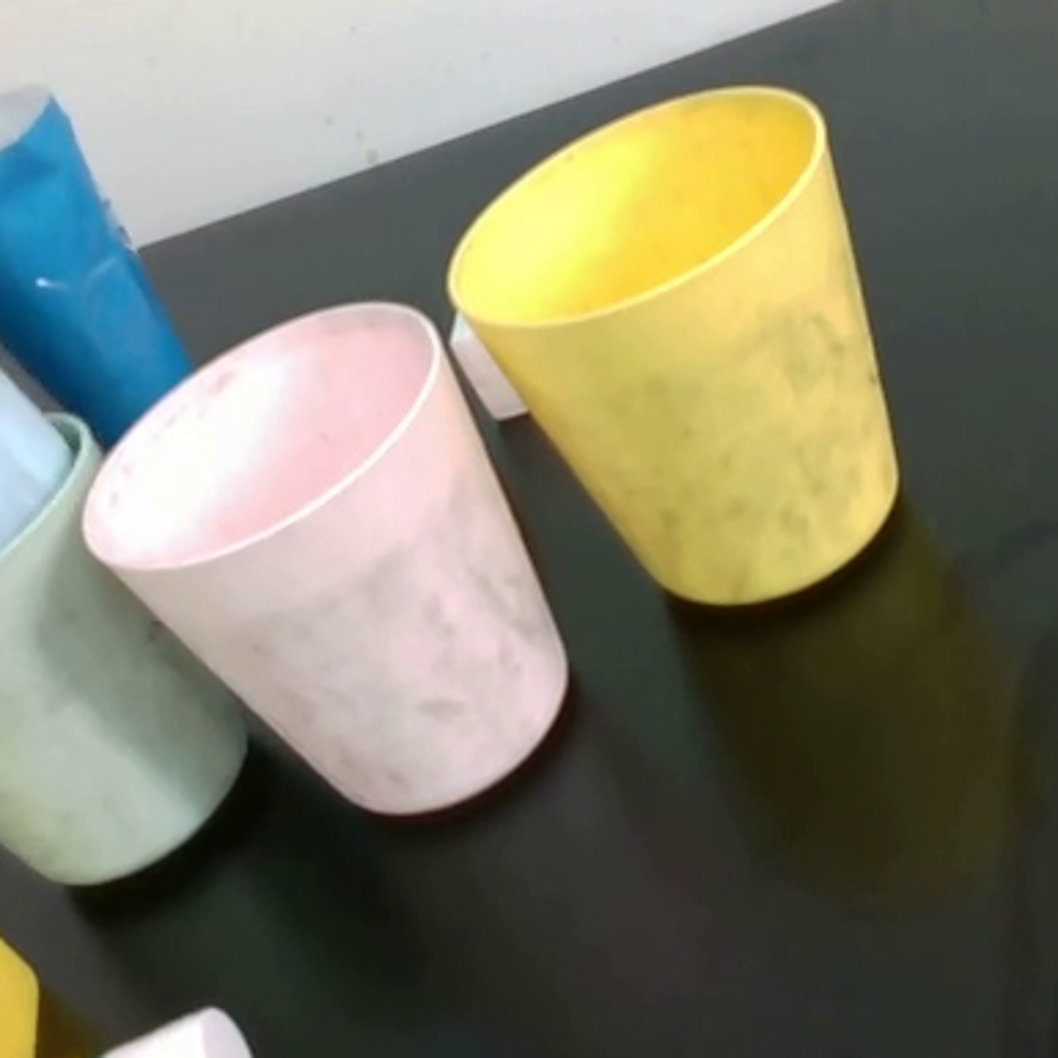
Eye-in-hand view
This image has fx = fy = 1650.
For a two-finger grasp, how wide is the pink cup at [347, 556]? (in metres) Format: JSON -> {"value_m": 0.065}
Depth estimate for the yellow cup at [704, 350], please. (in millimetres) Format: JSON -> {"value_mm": 285}
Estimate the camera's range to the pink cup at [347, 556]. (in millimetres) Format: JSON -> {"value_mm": 279}
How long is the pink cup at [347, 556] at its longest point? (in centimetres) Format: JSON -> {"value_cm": 10.2}
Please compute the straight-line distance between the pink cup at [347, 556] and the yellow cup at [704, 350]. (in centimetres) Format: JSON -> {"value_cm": 7.1}
